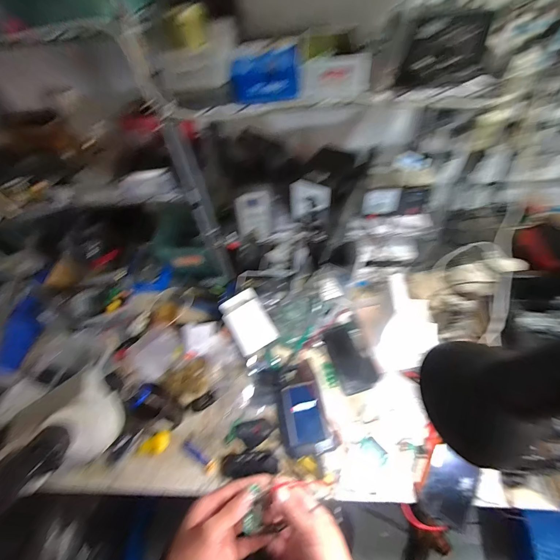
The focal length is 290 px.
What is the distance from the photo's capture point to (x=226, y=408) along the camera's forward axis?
652mm

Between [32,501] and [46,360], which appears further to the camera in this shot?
[32,501]

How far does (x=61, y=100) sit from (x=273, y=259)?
646 mm

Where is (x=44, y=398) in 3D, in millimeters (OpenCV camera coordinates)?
(-371, 186, 449)

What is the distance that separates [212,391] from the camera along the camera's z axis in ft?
2.19

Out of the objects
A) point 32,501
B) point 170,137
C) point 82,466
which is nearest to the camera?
point 170,137

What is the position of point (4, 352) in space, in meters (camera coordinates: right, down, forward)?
(-0.673, 0.178, 0.695)

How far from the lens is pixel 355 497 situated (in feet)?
1.73

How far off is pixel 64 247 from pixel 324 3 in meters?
0.94

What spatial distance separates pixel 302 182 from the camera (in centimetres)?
61.8

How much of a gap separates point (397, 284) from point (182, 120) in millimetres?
500

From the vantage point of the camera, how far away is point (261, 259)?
86.1cm

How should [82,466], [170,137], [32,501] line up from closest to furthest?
[170,137], [82,466], [32,501]

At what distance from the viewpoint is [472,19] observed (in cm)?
37.6

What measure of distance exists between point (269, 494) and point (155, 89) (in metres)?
0.59

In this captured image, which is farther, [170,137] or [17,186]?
[17,186]

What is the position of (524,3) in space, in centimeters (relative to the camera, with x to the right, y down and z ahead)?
(45.1, -50.9, 52.6)

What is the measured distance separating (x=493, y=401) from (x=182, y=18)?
576 millimetres

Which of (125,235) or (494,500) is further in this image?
(125,235)

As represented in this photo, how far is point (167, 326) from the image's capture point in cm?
73.0

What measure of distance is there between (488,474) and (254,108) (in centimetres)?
77.1

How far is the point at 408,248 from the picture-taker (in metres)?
0.68

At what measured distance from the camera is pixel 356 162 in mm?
634
